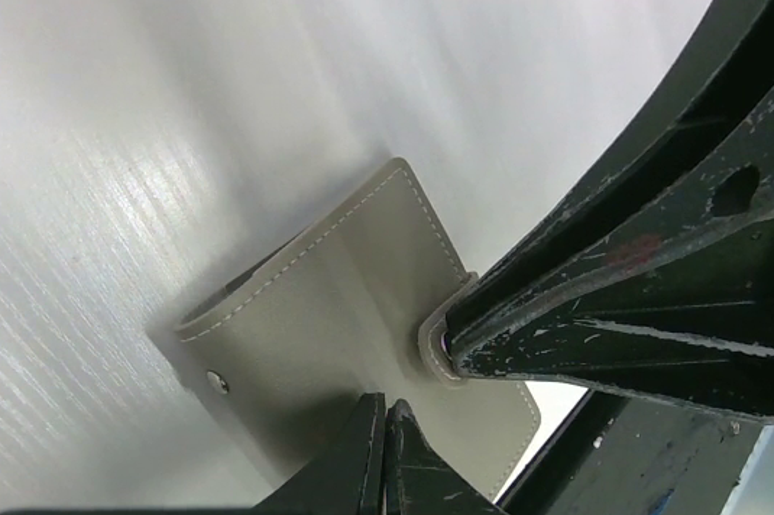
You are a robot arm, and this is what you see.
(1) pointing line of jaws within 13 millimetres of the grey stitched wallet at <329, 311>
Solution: no
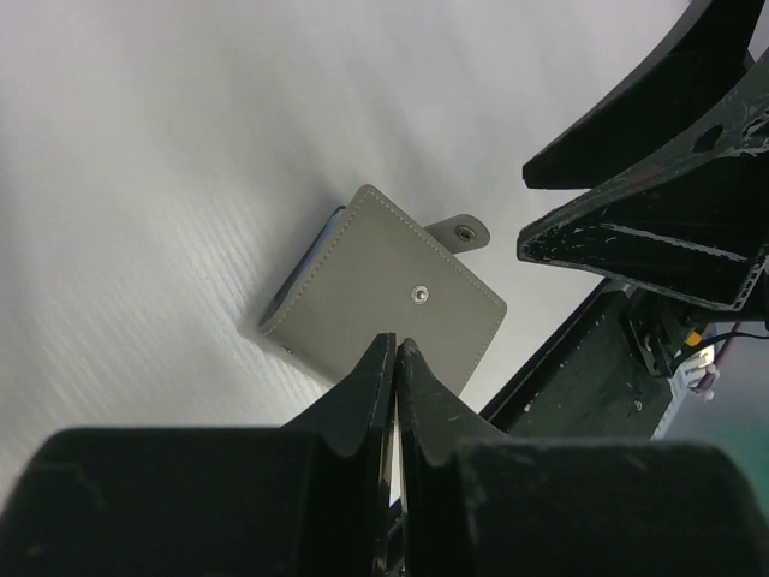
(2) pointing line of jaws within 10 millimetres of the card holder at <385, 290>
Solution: no
